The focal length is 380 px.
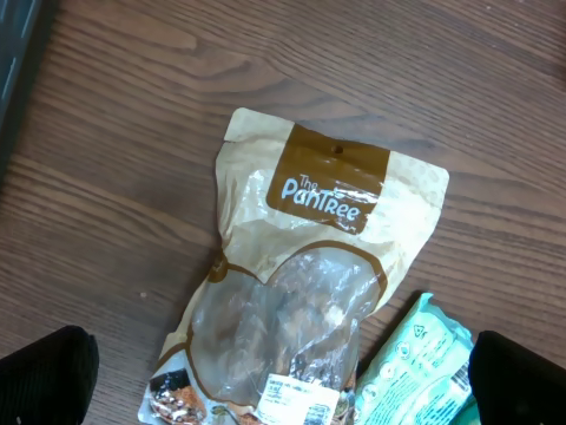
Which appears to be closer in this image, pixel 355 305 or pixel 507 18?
pixel 355 305

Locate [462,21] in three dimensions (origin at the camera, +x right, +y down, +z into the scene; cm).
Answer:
(13.3, -14.1, 28.4)

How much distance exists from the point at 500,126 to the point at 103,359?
1.119 ft

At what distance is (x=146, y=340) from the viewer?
275 mm

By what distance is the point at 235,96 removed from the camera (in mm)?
271

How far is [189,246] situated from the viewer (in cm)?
27.4

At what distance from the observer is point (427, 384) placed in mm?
271

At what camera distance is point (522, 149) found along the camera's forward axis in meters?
0.29

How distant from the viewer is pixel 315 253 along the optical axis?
0.25 m

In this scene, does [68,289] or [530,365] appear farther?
[68,289]

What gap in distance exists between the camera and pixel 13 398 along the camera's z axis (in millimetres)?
69

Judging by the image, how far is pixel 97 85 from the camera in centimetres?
26.2

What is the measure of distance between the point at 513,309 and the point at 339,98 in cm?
21.3

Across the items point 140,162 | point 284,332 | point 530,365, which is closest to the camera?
point 530,365

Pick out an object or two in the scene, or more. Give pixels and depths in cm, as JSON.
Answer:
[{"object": "bag", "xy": [301, 272], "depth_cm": 24.6}]

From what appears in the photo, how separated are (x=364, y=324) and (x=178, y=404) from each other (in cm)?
14.3

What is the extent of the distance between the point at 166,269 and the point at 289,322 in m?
0.10

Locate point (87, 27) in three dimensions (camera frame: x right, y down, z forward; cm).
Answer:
(-13.4, -12.7, 25.9)
